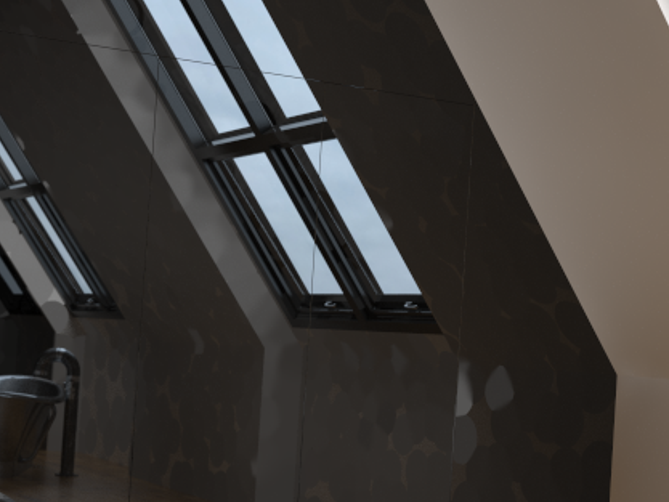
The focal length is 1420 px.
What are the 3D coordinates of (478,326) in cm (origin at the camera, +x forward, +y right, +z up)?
(555, 55, -29)

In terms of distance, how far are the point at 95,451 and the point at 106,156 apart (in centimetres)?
100

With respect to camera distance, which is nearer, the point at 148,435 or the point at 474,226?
the point at 148,435

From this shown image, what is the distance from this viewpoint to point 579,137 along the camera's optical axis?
5.23 m

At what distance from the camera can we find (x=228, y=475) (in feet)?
16.4

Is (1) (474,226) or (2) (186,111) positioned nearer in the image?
(2) (186,111)

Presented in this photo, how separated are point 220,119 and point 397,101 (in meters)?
0.74

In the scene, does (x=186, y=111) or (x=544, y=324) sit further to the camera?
(x=544, y=324)

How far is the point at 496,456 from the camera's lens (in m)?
5.58

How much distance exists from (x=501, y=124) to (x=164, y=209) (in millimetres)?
1420

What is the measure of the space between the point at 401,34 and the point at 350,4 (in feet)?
0.80

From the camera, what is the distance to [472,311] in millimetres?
5540

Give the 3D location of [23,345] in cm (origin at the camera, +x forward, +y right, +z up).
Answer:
(462, -103, -31)

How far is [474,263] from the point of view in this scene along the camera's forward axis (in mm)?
5548

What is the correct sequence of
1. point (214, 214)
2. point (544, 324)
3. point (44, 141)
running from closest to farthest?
point (44, 141)
point (214, 214)
point (544, 324)

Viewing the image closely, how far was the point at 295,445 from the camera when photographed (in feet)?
16.8

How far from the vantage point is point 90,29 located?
477 centimetres

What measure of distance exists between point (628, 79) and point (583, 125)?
0.34 metres

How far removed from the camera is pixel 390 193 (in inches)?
211

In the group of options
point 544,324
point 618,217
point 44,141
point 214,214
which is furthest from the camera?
point 544,324

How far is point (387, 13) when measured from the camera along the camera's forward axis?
17.6ft

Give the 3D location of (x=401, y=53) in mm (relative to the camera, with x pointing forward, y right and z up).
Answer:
(5405, 248, 737)

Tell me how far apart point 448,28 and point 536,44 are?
45cm
